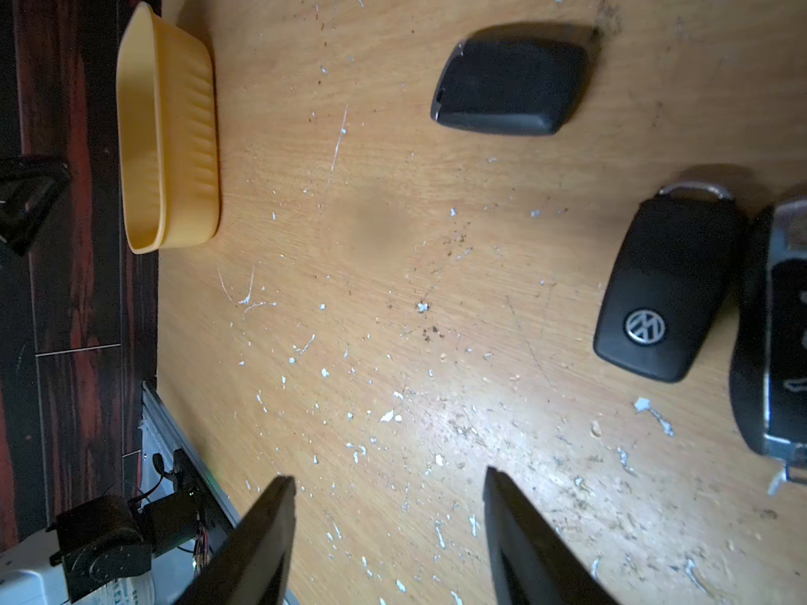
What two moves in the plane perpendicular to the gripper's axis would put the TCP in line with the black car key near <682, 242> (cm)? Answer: 10.5 cm to the right and 5.1 cm up should do it.
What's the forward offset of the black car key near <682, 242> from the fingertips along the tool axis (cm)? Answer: 5.3 cm more.
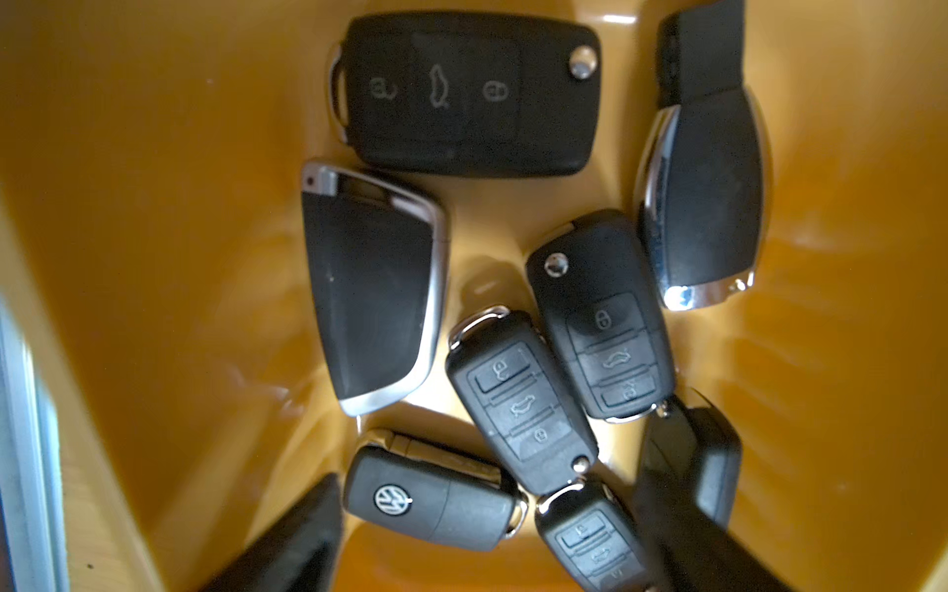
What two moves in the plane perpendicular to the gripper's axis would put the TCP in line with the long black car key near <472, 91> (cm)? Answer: 0.3 cm to the left and 9.4 cm up should do it.
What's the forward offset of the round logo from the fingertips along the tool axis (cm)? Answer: 1.5 cm more.
